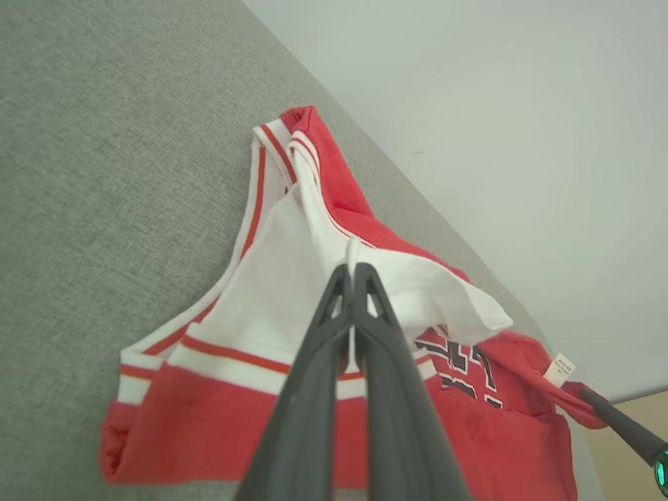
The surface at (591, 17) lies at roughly 18.3 inches from the camera.
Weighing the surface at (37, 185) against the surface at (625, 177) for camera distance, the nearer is the surface at (37, 185).
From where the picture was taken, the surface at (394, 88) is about 21.6 inches away.
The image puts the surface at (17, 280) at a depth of 4.3 inches.
